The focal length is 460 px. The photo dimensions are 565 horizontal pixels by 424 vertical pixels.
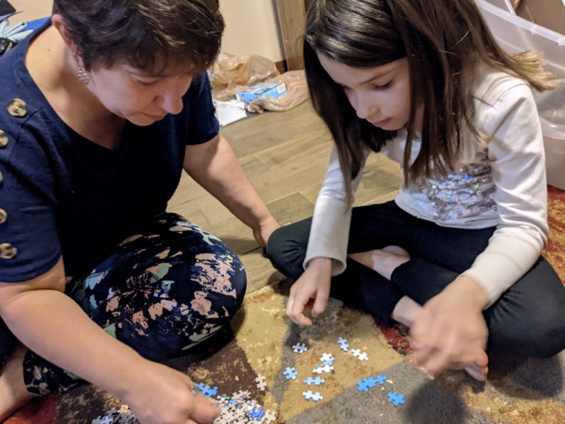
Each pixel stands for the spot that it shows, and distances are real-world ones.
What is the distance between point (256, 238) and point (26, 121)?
71 cm

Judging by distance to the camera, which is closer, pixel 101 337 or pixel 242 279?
pixel 101 337

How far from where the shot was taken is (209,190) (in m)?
1.26

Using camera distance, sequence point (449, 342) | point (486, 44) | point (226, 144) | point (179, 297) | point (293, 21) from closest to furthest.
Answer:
point (449, 342)
point (486, 44)
point (179, 297)
point (226, 144)
point (293, 21)

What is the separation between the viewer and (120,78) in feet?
2.19

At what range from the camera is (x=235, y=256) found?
114cm

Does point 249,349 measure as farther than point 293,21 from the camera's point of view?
No

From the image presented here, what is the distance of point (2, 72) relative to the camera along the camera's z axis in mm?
777

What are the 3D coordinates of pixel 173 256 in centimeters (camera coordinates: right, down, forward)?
(-25, 10, 105)

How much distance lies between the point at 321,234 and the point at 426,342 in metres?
0.41

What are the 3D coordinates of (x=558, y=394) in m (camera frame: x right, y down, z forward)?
(0.50, 0.33, 0.83)

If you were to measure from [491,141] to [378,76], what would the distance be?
244 mm

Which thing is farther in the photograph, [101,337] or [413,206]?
[413,206]

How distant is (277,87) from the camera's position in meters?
2.35

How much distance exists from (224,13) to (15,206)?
6.66 feet

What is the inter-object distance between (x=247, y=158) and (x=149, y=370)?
124 centimetres

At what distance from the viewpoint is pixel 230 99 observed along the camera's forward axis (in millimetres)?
2418

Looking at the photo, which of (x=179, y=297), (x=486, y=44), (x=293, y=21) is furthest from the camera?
(x=293, y=21)

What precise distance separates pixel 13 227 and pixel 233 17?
2077 mm

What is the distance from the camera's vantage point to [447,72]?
2.46ft

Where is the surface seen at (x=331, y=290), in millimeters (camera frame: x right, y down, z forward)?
(117, 188, 1108)

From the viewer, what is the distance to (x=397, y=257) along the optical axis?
42.6 inches

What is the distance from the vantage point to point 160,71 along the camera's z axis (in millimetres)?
656
